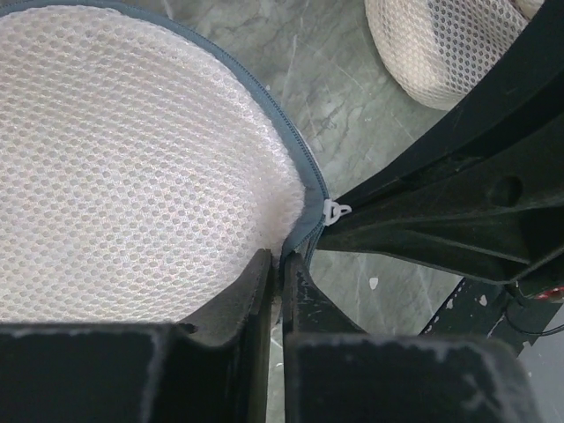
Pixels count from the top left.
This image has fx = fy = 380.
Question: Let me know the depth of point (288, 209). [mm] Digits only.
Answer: 141

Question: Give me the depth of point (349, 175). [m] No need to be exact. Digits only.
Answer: 0.31

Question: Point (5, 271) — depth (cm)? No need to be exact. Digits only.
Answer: 14

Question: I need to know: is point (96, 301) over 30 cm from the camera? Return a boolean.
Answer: False

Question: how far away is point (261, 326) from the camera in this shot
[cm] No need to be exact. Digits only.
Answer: 8

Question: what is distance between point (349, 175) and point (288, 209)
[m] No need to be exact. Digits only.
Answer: 0.18

